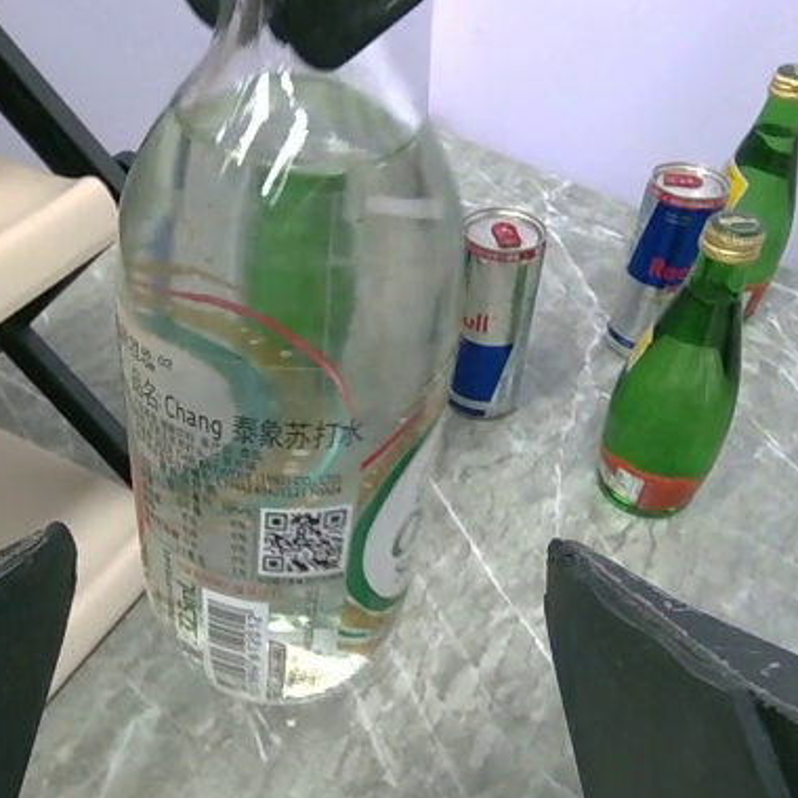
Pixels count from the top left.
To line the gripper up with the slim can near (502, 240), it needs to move 9.8 cm right.
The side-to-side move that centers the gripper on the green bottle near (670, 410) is 18.5 cm right.
